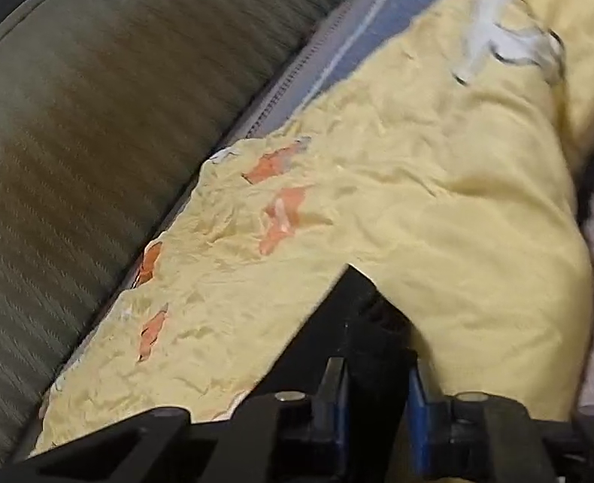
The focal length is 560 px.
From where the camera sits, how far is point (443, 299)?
0.679 feet

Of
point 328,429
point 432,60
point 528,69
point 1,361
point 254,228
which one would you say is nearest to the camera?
point 328,429

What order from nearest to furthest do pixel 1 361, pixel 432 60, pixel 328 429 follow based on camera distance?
pixel 328 429 < pixel 432 60 < pixel 1 361

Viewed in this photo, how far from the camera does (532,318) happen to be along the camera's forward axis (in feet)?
0.592

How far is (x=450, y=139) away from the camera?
11.15 inches

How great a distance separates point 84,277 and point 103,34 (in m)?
0.680

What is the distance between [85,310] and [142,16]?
850mm

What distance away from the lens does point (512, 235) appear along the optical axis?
20.9 cm

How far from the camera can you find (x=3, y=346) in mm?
1254

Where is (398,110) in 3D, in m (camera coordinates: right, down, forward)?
(0.073, -0.097, 0.398)

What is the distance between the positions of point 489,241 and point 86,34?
153.2 cm

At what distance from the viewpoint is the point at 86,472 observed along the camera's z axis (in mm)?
76

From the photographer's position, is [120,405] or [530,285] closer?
[530,285]

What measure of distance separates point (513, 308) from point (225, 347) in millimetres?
197

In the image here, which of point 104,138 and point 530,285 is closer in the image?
point 530,285

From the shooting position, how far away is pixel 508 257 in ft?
0.667

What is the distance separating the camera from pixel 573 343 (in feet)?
0.566

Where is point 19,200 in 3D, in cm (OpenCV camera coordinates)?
(-72.5, -10.4, 132.0)

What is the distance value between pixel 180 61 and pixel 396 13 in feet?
2.882

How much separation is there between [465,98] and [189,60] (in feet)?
4.732

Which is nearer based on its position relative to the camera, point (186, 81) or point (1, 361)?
point (1, 361)

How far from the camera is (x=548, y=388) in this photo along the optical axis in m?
0.166

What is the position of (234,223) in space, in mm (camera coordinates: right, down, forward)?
(-66, -19, 588)
